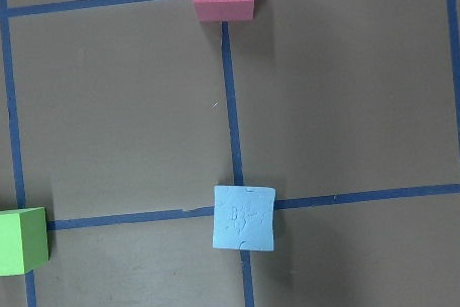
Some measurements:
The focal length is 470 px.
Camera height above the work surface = 50.7cm
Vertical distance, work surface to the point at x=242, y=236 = 5.9cm
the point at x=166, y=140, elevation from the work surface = 0.0cm
